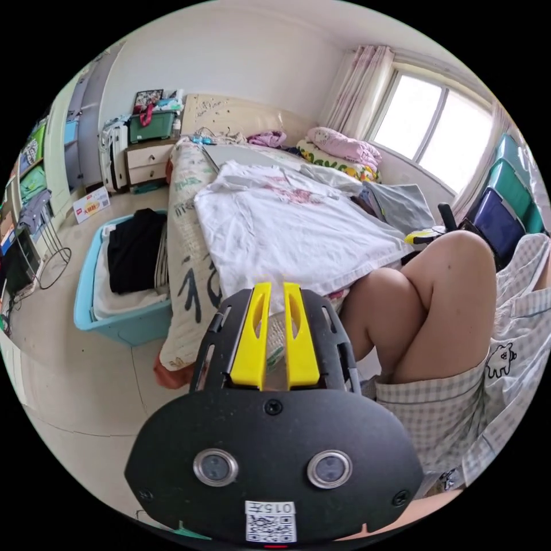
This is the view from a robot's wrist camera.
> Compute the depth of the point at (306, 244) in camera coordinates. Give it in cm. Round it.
The camera is 30cm from the point at (306, 244).
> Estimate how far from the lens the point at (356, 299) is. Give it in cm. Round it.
Estimated at 37cm.
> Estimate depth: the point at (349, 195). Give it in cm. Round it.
Somewhere near 74cm.
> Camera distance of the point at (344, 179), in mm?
767mm or so.
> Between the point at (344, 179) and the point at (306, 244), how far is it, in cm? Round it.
It comes to 76cm.
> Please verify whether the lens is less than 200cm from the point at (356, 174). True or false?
true
